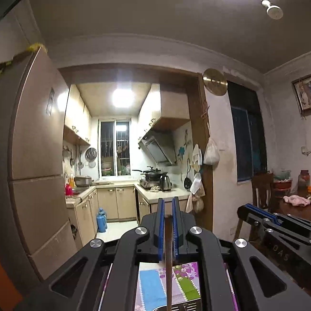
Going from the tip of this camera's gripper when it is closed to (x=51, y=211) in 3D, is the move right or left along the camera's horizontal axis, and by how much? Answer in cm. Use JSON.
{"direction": "left", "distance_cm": 67.0}

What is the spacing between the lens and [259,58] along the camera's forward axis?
1385mm

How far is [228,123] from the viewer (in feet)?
4.916

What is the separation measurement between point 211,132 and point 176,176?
1067 mm

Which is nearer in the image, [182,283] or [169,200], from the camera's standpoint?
[182,283]

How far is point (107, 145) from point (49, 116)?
2.714 m

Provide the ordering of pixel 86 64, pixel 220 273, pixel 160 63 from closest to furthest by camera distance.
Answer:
pixel 220 273, pixel 86 64, pixel 160 63

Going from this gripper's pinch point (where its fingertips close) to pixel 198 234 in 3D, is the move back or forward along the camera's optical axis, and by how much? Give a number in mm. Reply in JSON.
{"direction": "back", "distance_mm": 59}

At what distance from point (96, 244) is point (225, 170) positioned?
1.576m

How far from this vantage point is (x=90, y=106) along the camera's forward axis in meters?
2.685

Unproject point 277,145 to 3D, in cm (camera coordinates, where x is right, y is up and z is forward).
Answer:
(188.8, 18.2, 171.6)

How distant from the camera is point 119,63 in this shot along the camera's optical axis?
1244 millimetres

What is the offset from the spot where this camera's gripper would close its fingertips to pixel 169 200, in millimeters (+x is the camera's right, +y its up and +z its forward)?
(140, -446, 1429)

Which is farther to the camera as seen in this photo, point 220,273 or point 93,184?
point 93,184

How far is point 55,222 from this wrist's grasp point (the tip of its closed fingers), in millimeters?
964

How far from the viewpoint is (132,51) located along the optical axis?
4.215ft

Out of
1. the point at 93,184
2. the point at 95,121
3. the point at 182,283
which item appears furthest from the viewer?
the point at 95,121

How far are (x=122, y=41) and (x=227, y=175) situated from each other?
74.03 inches

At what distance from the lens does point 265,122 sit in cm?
181.8

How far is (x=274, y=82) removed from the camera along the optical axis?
62.68 inches

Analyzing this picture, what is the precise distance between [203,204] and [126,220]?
2.018 m

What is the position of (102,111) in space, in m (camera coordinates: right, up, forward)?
(-1.177, 0.990, 3.039)

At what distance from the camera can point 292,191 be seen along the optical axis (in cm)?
136.1

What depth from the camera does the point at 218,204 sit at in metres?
1.372

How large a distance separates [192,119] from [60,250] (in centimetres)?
177.2

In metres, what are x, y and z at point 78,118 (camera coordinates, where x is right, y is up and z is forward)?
(-1.263, 0.615, 2.124)
